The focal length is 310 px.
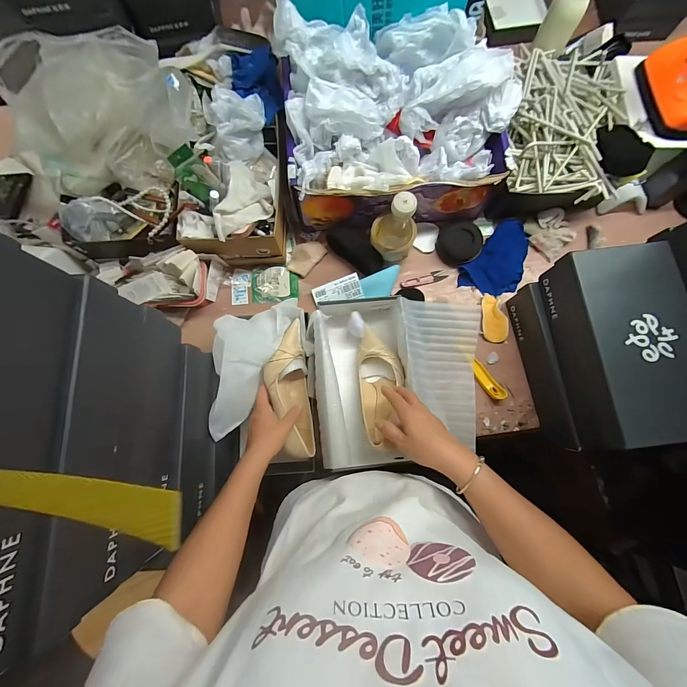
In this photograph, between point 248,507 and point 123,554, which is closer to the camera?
point 123,554

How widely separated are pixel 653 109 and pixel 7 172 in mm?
1372

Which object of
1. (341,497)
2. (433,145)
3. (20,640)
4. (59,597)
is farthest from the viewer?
(433,145)

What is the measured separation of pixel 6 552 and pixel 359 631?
0.821ft

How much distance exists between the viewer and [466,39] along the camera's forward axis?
0.54m

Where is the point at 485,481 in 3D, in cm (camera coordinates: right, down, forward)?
(16.8, 16.3, 37.2)

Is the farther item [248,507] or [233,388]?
[233,388]

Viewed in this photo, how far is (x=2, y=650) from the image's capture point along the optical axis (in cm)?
21.5

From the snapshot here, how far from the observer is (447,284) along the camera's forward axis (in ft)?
2.23

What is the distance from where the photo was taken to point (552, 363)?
21.78 inches

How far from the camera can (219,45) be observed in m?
0.62

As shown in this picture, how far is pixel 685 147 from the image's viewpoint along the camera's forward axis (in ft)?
1.96

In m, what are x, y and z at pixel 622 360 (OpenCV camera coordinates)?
(0.400, 0.025, 0.452)

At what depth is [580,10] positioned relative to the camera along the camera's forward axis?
596mm

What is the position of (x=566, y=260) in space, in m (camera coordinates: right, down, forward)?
(0.351, -0.130, 0.495)

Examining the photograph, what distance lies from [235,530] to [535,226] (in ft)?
2.61

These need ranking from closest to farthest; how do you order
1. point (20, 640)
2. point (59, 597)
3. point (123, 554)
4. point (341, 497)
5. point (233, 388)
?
point (20, 640), point (59, 597), point (123, 554), point (341, 497), point (233, 388)

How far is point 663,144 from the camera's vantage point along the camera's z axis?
0.60 meters

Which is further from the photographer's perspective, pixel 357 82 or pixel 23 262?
pixel 357 82

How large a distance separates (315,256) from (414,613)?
1.971ft

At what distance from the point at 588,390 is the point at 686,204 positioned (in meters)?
0.52

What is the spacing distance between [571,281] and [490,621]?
48.0 cm

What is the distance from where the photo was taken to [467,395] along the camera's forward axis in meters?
0.59
